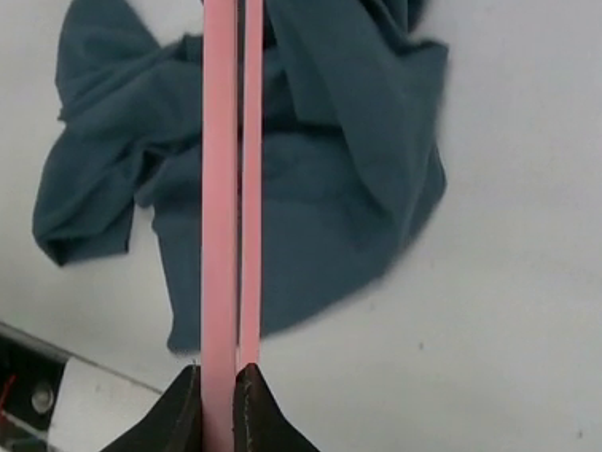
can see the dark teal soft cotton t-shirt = yes
